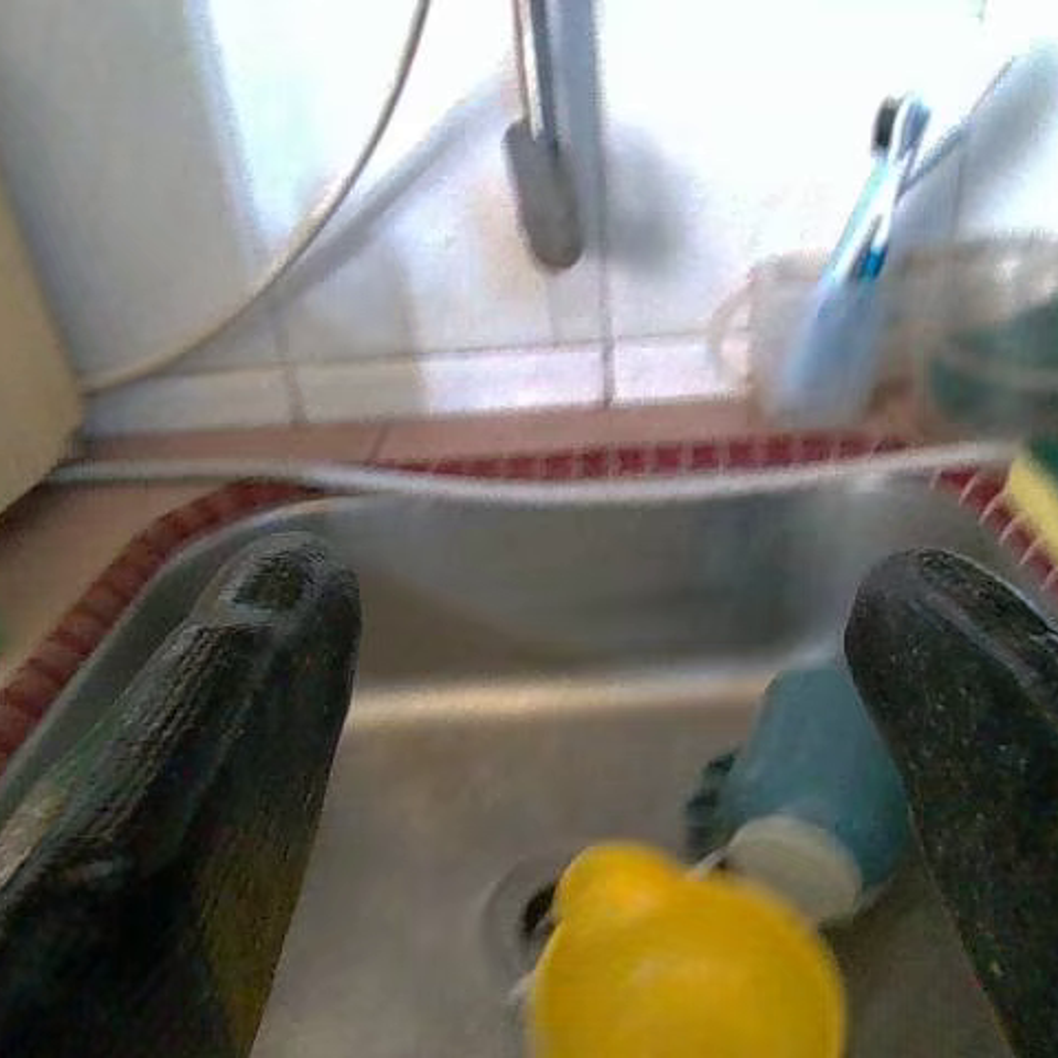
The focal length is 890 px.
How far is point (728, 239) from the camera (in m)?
0.48
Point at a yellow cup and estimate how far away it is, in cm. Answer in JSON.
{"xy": [688, 962], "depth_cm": 32.3}
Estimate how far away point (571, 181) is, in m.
0.47
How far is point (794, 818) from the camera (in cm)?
36.2
